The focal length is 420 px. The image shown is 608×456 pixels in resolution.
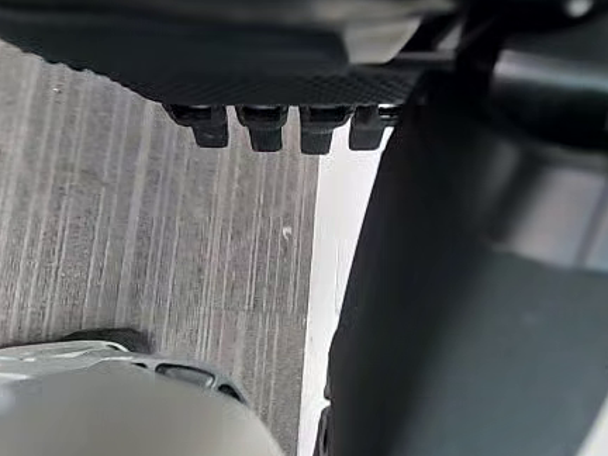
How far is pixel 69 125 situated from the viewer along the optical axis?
0.56 m

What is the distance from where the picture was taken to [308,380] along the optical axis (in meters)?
0.64

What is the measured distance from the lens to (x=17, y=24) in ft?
0.17

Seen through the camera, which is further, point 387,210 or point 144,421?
point 144,421

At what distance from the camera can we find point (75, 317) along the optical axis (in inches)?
21.56

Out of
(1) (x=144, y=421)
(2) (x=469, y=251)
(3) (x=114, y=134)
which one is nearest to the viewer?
(2) (x=469, y=251)

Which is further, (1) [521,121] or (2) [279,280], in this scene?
(2) [279,280]

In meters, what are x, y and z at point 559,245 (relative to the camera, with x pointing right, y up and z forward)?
(0.025, -0.002, 0.042)

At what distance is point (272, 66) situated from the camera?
0.195 feet

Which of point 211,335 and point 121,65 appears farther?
point 211,335

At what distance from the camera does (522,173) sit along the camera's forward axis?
0.04m

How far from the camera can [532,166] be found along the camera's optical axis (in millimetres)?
41

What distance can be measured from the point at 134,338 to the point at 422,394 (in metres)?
0.59

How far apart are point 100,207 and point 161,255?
104mm

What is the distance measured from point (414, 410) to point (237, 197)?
0.60m

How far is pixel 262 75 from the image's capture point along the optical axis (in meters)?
0.06

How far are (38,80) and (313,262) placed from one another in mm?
468

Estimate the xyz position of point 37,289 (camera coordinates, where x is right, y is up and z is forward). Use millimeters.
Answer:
(-343, -78, 533)

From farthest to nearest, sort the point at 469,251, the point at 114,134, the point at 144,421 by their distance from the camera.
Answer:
1. the point at 114,134
2. the point at 144,421
3. the point at 469,251

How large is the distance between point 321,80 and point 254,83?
0.46 inches

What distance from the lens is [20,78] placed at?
0.54m

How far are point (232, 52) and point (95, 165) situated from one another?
1.926 feet

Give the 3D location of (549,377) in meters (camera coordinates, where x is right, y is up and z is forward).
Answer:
(0.027, -0.016, 0.048)
